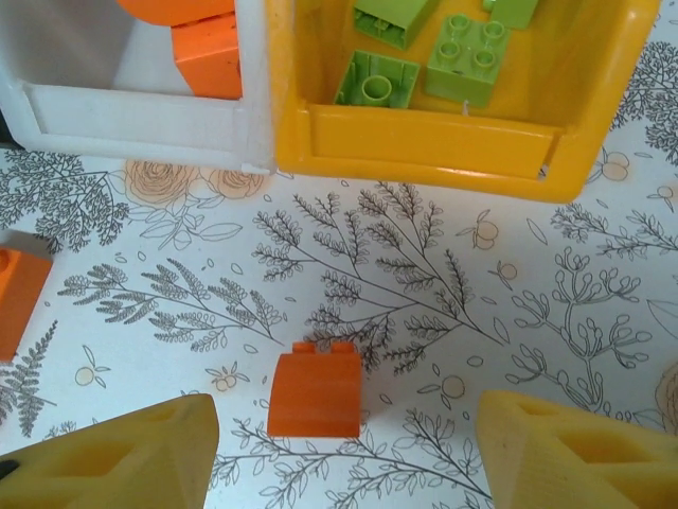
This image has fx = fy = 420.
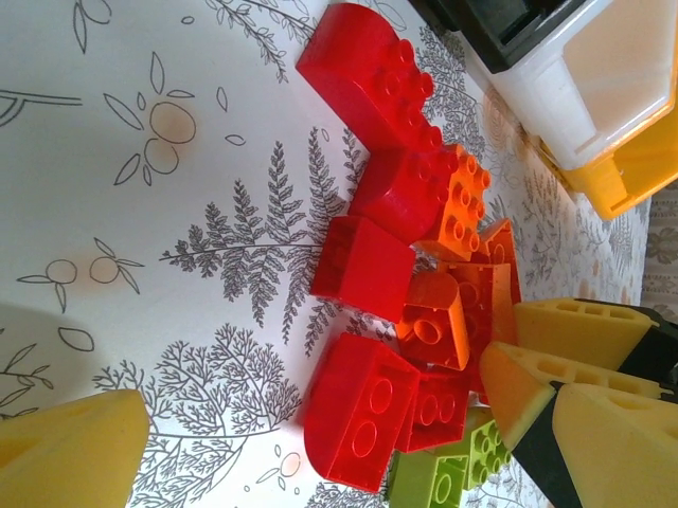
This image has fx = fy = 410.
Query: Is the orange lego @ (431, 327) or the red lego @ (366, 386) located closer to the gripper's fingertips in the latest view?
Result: the red lego
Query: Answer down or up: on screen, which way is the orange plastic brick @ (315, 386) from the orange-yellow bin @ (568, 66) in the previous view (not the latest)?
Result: down
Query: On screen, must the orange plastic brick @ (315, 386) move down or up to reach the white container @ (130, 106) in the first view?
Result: up
